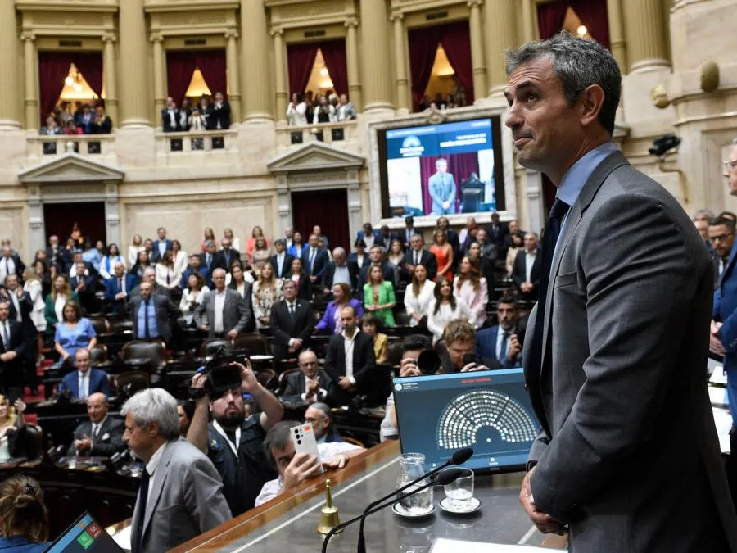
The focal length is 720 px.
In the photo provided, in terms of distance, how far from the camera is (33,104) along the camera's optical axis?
17.8m

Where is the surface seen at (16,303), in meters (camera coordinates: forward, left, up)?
(10.07, 4.99, -0.38)

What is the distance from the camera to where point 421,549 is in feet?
6.14

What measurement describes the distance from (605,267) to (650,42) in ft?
54.0

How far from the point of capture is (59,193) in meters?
17.1

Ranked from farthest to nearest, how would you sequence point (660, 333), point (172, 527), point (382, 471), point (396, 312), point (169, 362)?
point (396, 312) → point (169, 362) → point (172, 527) → point (382, 471) → point (660, 333)

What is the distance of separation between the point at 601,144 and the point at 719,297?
1855mm

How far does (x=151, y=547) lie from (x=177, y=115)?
53.4 ft

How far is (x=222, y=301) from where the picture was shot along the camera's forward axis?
9721mm

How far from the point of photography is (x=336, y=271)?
11621 millimetres

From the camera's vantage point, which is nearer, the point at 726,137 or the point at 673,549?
the point at 673,549

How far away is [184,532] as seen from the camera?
327cm

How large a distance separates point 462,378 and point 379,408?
368cm

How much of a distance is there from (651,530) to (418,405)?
1258 millimetres

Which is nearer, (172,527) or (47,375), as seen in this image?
(172,527)

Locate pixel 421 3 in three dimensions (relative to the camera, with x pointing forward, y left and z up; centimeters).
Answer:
(1795, -130, 675)

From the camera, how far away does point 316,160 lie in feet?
56.8

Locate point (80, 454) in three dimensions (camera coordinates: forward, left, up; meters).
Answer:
(5.88, 2.38, -1.47)

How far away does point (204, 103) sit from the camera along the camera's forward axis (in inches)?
719

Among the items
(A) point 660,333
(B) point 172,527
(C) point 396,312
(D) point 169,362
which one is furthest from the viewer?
(C) point 396,312

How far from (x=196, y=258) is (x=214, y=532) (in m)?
10.1

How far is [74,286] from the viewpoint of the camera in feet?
40.3

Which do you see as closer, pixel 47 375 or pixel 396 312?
pixel 47 375
